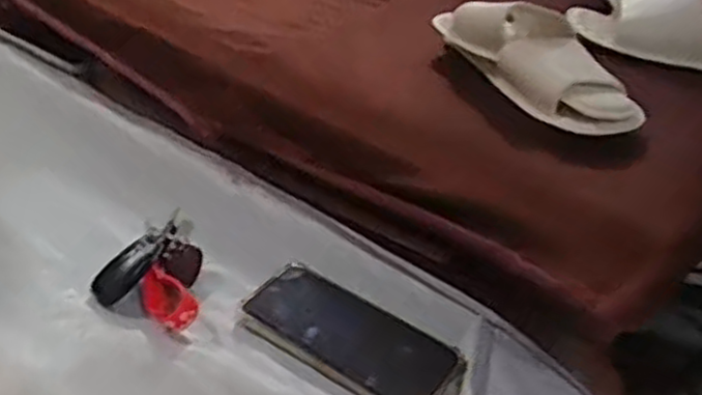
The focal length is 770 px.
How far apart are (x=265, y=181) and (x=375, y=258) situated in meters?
0.141

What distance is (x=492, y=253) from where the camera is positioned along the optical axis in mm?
596

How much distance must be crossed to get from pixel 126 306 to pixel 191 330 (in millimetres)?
55

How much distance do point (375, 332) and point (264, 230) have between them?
164 mm

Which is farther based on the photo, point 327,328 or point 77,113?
point 77,113

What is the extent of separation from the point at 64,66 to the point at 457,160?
1.673 feet

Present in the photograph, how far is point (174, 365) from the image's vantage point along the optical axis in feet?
1.781

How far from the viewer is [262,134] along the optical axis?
72.1 centimetres

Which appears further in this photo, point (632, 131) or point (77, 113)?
point (77, 113)

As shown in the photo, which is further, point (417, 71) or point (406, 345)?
point (417, 71)

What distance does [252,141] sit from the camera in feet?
2.396

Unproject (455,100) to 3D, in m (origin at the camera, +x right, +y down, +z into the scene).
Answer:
(0.094, -0.088, 0.700)

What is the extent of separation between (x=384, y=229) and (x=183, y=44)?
289mm

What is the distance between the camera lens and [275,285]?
0.608m

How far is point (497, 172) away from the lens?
63.4 cm

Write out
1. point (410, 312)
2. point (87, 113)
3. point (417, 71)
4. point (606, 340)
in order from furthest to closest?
point (87, 113) → point (417, 71) → point (410, 312) → point (606, 340)

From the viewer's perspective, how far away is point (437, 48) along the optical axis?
0.799 m

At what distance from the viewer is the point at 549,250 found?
599 mm

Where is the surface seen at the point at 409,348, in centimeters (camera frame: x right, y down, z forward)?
(4.4, 11.3, 57.5)

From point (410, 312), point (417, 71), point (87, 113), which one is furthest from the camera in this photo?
point (87, 113)

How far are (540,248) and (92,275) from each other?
1.167 feet

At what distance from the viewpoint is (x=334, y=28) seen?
81.7 centimetres

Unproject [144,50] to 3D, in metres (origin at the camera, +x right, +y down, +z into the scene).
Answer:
(-0.219, -0.155, 0.816)
